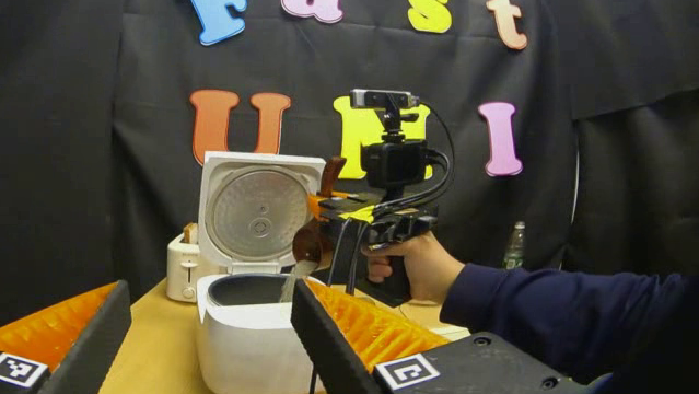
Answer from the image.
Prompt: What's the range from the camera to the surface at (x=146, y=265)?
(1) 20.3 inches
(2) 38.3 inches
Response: (2)

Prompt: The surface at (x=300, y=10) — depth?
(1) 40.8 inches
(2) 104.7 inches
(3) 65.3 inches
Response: (1)

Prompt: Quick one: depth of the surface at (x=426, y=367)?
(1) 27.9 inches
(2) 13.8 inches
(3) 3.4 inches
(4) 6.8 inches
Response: (3)

